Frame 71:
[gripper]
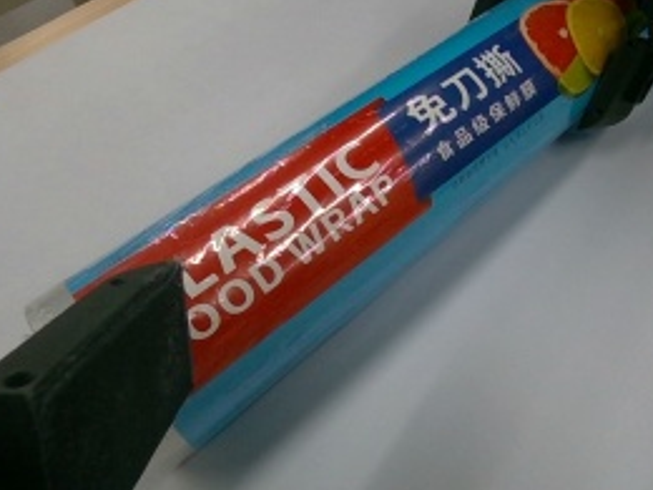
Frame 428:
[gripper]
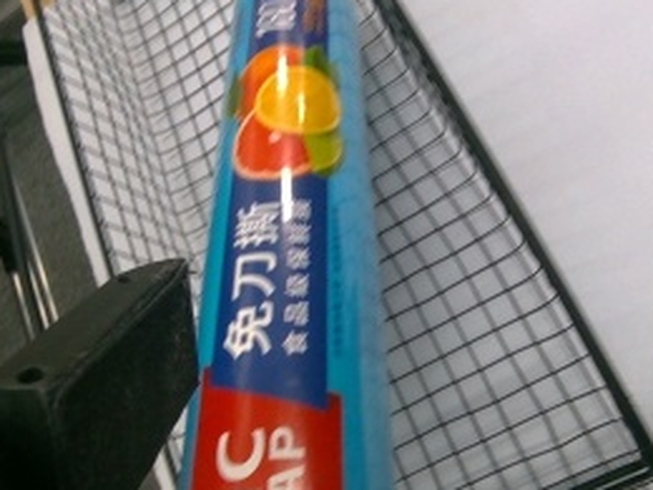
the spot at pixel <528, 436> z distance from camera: 0.22 m
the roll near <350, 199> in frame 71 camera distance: 0.16 m
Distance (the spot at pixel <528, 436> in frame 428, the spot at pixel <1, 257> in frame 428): 1.28 m
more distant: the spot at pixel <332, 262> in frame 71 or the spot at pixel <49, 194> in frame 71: the spot at pixel <49, 194> in frame 71
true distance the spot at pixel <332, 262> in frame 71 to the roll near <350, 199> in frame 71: 0.02 m
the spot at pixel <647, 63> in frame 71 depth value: 0.20 m
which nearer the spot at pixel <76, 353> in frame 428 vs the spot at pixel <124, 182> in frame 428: the spot at pixel <76, 353> in frame 428
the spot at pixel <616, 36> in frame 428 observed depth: 0.23 m
